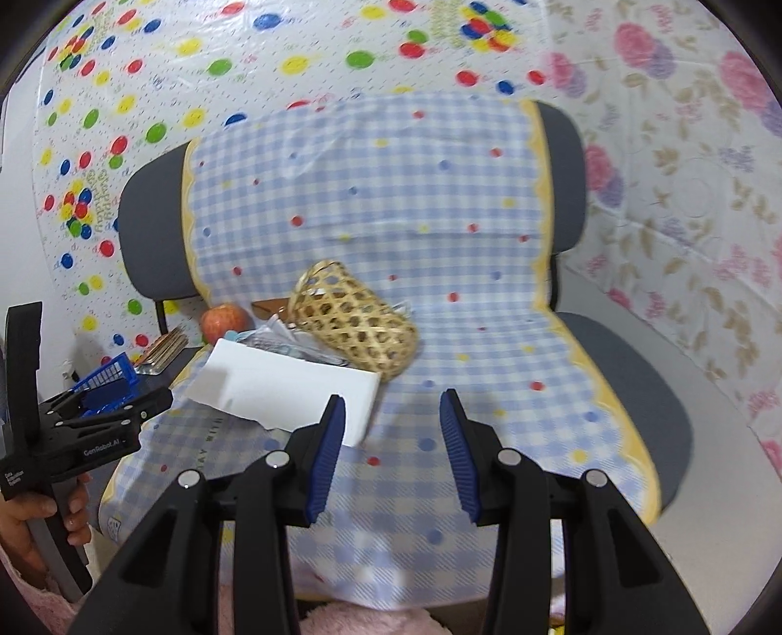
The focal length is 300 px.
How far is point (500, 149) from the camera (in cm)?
36.2
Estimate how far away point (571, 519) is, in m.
0.059
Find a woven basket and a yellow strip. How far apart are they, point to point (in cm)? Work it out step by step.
Woven basket: pixel (330, 303), depth: about 30.8 cm
Yellow strip: pixel (634, 451), depth: about 19.6 cm
Difference across the image: about 32.4 cm
Depth difference = 30.8 - 19.6 = 11.2 cm
Distance = sqrt(difference across the image^2 + depth difference^2) = sqrt(32.4^2 + 11.2^2) = 34.3 cm
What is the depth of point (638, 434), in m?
0.210
